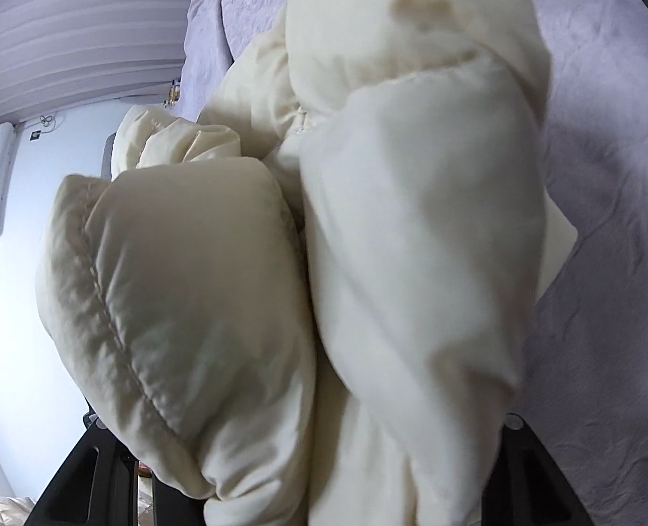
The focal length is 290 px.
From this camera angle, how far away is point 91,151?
4.799ft

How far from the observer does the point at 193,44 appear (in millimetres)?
667

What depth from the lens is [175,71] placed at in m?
1.555

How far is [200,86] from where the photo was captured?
528 millimetres

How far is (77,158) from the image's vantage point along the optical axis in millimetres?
1397

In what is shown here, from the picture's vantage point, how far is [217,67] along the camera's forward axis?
1.368 feet

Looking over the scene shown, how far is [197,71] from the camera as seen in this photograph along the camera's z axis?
1.864ft
